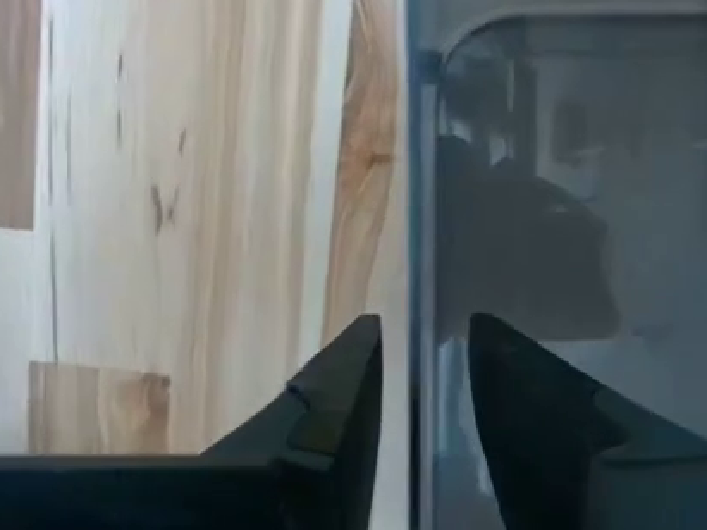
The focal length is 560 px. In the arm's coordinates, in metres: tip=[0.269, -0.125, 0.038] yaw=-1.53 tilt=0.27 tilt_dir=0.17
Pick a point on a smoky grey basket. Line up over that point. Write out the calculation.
Smoky grey basket: pixel (652, 190)
Where the gripper would land: (422, 292)
Error right in the picture ≈ 0.068 m
Error up in the picture ≈ 0.031 m
Picture right, in the arm's axes = (cos(yaw), sin(yaw)) = (cos(-1.53), sin(-1.53)) = (0.041, -0.999)
Picture up, in the arm's axes = (-sin(yaw), cos(yaw)) = (0.999, 0.041)
Move = error right × picture right + error up × picture up = 0.068 × (0.041, -0.999) + 0.031 × (0.999, 0.041) = (0.034, -0.067) m
New position = tip + move = (0.269, -0.125) + (0.034, -0.067) = (0.303, -0.192) m
Distance to move = √(0.034² + (-0.067)²) = 0.075 m
Lined up already (within 0.02 m)? 0.075 ≥ 0.02, so no
